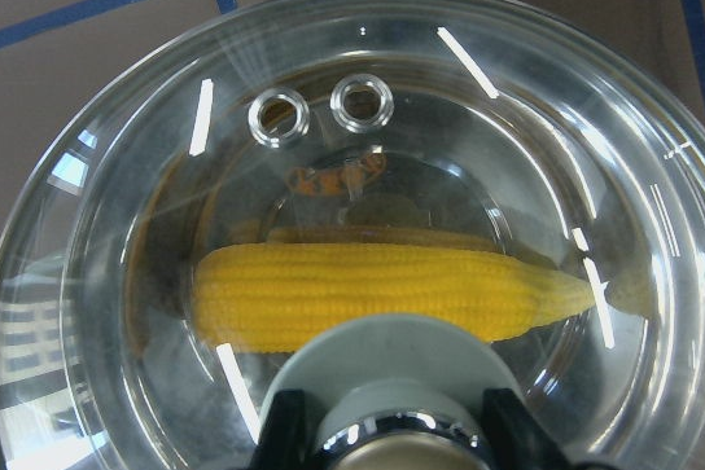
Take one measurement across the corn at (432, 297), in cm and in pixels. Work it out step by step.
Real span ≈ 15.5 cm
Edges: (195, 297), (591, 297)
Span in the image = 591 - 195 = 396 px
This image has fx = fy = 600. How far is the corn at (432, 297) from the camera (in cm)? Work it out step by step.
Depth = focal length × real span / span in the image = 600 × 15.5 / 396 = 23.5 cm
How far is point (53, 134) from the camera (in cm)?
35.0
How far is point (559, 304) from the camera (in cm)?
23.5
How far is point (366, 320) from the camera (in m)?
0.152
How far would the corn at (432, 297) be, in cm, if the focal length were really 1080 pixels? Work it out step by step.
Depth = focal length × real span / span in the image = 1080 × 15.5 / 396 = 42.3 cm
